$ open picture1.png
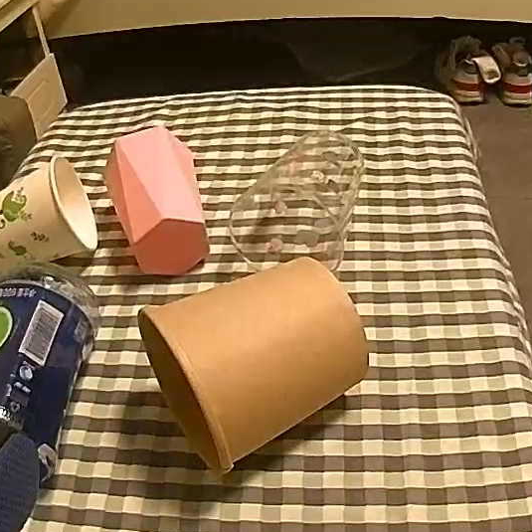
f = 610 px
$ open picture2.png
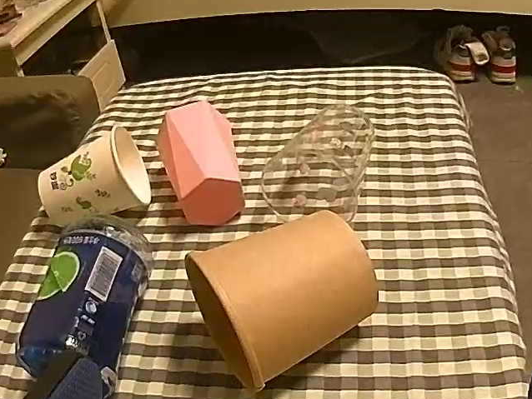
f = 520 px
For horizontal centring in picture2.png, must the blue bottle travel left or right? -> right
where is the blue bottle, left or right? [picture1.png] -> left
